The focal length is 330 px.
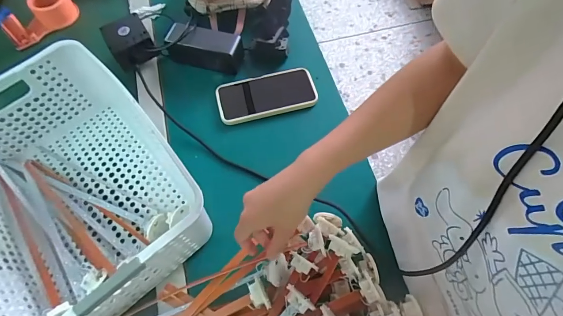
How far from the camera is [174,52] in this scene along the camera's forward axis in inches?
23.55

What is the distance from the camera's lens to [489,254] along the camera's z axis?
0.260m

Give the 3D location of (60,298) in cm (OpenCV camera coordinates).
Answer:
(-28.9, 18.4, 43.6)

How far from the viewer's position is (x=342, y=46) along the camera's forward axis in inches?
64.32

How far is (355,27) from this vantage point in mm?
1672

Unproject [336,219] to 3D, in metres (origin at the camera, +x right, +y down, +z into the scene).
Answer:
(0.074, 0.083, 0.447)

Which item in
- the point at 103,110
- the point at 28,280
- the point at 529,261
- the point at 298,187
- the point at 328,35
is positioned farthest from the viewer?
the point at 328,35

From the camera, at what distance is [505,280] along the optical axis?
250 mm

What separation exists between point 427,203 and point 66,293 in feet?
1.505

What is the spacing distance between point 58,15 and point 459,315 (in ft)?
2.629

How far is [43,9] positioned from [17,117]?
269 mm

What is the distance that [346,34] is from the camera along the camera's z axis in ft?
5.434

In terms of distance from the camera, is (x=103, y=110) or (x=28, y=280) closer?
(x=28, y=280)

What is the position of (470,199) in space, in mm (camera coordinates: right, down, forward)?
(157, 35, 276)

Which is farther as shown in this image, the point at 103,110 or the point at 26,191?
the point at 103,110

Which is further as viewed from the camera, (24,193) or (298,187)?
(24,193)

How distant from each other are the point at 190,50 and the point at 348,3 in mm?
1425

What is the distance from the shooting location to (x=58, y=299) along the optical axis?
0.437 meters

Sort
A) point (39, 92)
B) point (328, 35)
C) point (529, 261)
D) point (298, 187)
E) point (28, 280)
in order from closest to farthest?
point (529, 261) → point (298, 187) → point (28, 280) → point (39, 92) → point (328, 35)

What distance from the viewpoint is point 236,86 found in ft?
1.897

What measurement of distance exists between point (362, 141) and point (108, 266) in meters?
0.359

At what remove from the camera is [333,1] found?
1750 millimetres

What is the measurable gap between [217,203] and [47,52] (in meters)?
0.314
